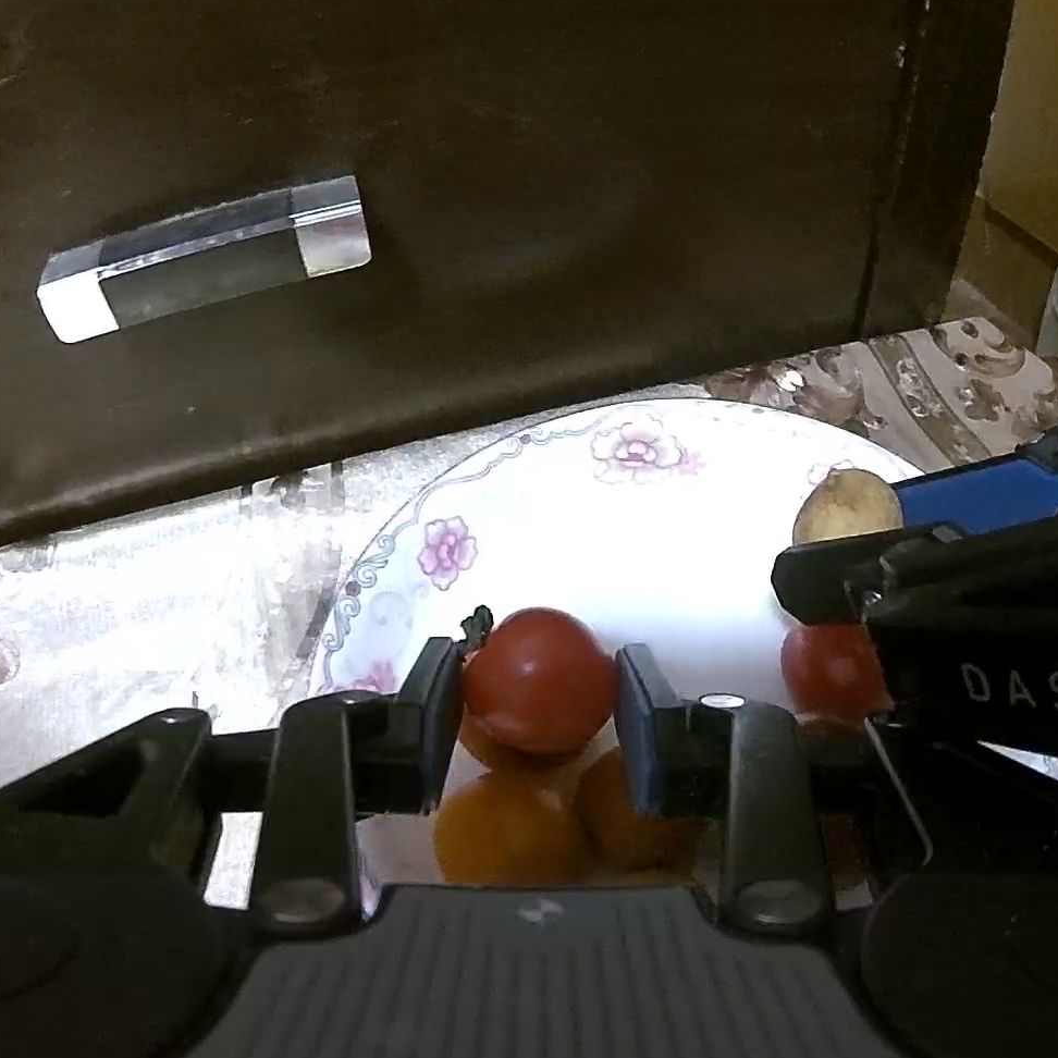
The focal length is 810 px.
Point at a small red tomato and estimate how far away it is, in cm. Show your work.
Pixel: (541, 686)
Endpoints: (485, 640), (599, 729)
Span in pixels = √((599 − 485)² + (729 − 640)²) = 145 px
Actual span ≈ 2.6 cm
Distance = focal length × actual span / span in pixels = 810 × 2.6 / 145 = 14.5 cm
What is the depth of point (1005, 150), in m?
0.701
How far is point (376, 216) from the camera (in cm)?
21.2
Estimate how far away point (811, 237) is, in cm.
26.0
